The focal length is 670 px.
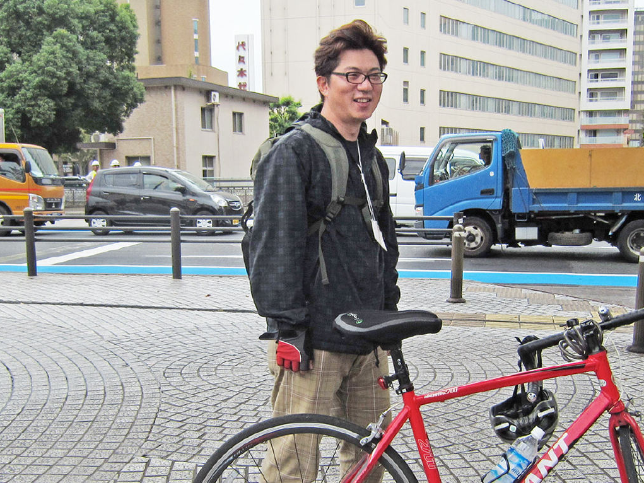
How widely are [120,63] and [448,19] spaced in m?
36.3

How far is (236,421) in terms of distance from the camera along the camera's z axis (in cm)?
404

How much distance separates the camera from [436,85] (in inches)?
2296

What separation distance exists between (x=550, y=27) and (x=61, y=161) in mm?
51812

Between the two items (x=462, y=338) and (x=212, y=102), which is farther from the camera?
(x=212, y=102)

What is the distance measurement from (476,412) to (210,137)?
106 ft

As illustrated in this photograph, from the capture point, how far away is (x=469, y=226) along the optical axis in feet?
40.3

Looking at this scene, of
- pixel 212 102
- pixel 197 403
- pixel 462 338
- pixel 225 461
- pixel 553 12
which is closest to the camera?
pixel 225 461

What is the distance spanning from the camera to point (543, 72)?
2819 inches

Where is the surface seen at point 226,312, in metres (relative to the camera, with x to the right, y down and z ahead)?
(-1.05, 0.78, 7.37)

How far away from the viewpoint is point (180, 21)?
66822 mm

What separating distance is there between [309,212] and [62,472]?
2.03 meters

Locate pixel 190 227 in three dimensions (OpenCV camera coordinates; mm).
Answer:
(-1969, -212, 10074)

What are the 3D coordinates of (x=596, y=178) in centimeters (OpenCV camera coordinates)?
(472, -109, 1153)

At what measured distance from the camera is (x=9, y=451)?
360cm

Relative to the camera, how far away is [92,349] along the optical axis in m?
5.73

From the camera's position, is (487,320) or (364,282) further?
(487,320)

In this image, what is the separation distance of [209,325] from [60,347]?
4.72 ft

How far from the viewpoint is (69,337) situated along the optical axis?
20.2 feet

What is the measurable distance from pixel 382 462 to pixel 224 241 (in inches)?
314

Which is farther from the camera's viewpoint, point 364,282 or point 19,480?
point 19,480

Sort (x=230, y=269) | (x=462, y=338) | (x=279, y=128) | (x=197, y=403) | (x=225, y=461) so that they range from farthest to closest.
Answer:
(x=279, y=128) → (x=230, y=269) → (x=462, y=338) → (x=197, y=403) → (x=225, y=461)

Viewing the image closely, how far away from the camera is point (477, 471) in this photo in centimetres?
334
